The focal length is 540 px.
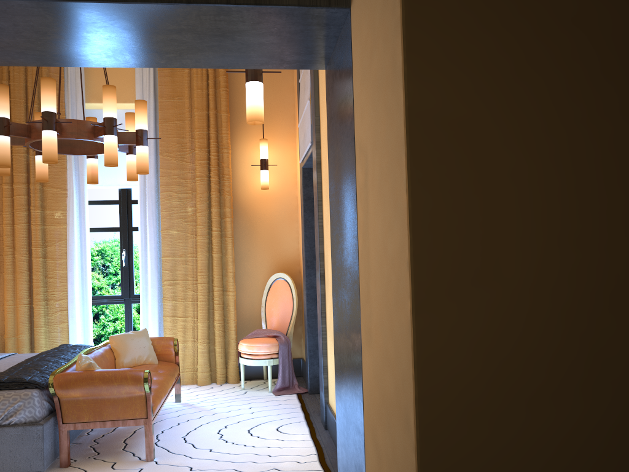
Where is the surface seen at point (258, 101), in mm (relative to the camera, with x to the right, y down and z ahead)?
(-274, -722, 2686)

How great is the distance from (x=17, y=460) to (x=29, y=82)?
3849 mm

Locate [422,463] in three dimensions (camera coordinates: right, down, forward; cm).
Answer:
(24, 48, 120)

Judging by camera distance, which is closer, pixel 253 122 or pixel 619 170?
pixel 619 170

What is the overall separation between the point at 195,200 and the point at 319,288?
2.20 meters

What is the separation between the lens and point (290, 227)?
6.00 m

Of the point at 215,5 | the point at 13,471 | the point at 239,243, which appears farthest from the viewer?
the point at 239,243

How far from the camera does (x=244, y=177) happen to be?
5.95 m

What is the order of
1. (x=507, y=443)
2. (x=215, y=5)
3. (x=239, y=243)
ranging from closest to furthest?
(x=507, y=443)
(x=215, y=5)
(x=239, y=243)

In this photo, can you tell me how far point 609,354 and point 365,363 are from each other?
0.70 metres

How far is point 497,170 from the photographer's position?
4.06 ft

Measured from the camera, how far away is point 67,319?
5.56m

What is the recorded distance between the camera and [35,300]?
5450 millimetres

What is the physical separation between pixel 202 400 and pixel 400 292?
4.16 metres

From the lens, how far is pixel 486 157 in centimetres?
124

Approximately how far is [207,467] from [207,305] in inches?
95.2

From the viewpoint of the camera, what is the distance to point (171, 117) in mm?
5716

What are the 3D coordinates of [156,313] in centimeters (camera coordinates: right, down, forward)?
(-163, 68, 565)

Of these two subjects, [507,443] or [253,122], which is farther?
[253,122]

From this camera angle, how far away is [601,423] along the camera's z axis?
1256 millimetres

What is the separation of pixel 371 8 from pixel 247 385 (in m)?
4.67

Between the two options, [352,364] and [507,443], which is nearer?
[507,443]

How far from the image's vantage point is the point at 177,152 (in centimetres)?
571
